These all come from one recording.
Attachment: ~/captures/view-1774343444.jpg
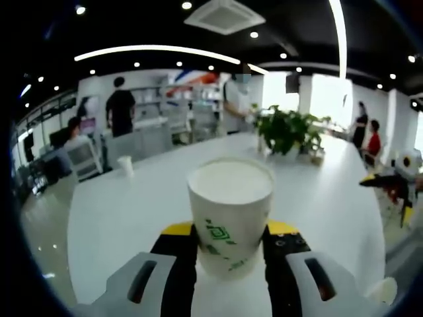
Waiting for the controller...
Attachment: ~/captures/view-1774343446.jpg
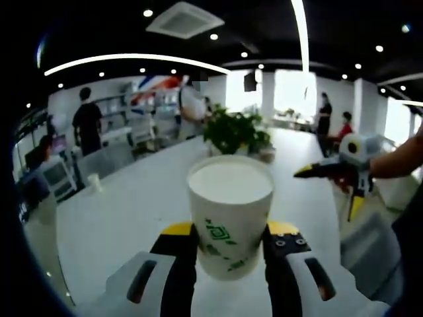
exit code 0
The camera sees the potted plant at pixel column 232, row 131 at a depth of 0.691 m.
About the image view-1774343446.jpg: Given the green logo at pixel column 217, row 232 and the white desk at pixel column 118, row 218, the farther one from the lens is the white desk.
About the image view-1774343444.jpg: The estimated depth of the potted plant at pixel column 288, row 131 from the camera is 0.617 m.
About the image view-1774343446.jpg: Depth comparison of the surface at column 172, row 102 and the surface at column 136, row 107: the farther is the surface at column 172, row 102.
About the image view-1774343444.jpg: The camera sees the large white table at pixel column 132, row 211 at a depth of 0.365 m.
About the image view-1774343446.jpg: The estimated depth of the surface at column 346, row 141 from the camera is 0.211 m.
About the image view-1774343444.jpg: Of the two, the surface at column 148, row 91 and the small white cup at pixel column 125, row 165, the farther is the surface at column 148, row 91.
